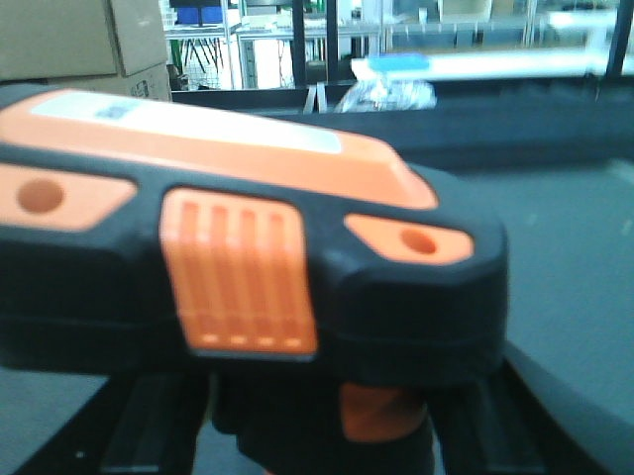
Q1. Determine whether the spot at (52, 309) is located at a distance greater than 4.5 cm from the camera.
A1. yes

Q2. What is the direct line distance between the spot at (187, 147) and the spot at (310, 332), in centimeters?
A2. It comes to 3.4 cm.

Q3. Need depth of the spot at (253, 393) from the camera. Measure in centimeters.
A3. The spot at (253, 393) sits about 10.0 cm away.

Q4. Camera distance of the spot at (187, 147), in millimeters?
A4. Roughly 77 mm.

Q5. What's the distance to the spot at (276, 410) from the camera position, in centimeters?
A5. It's 10.0 cm away.

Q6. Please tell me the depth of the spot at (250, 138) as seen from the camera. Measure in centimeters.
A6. Estimated at 8.5 cm.

